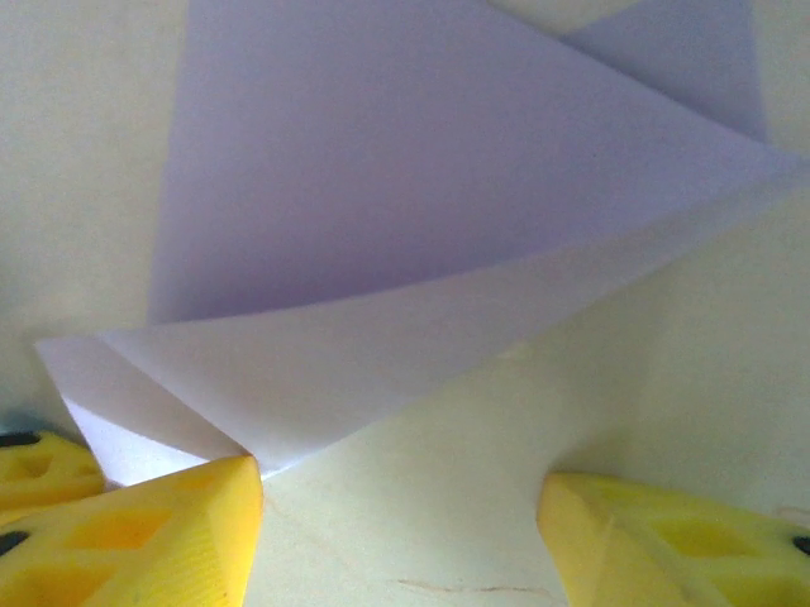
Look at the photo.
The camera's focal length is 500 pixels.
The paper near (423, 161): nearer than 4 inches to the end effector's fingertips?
yes
